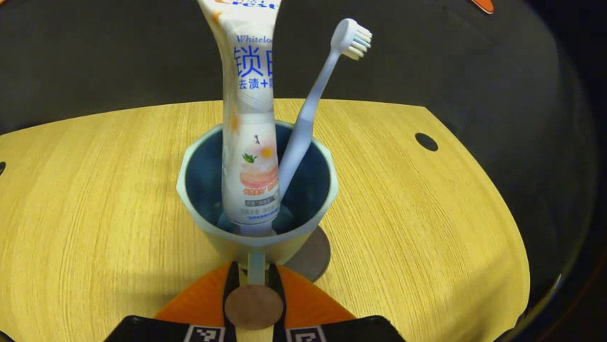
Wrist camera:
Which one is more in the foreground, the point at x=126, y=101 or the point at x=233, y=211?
The point at x=233, y=211

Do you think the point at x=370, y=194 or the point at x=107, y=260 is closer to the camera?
The point at x=107, y=260

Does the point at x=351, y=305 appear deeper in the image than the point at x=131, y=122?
No

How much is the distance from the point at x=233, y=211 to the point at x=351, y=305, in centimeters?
15.9 cm

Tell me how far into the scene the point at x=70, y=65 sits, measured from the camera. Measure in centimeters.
17.5 cm

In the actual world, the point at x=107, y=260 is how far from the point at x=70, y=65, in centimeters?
34.9 cm

